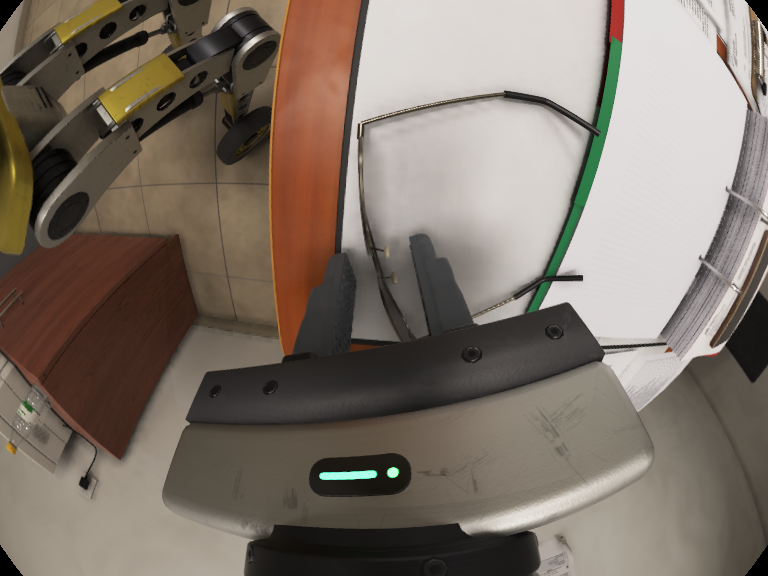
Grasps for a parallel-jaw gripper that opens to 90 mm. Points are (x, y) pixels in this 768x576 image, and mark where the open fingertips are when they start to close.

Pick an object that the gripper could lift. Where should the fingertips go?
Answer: [[446, 78], [458, 125]]

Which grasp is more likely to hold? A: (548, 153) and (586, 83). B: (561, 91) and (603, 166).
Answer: A

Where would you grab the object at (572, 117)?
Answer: [[559, 136], [578, 98]]

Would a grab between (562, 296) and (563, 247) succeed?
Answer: Yes

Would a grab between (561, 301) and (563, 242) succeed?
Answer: Yes

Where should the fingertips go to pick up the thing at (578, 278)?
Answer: [[560, 259], [563, 288]]

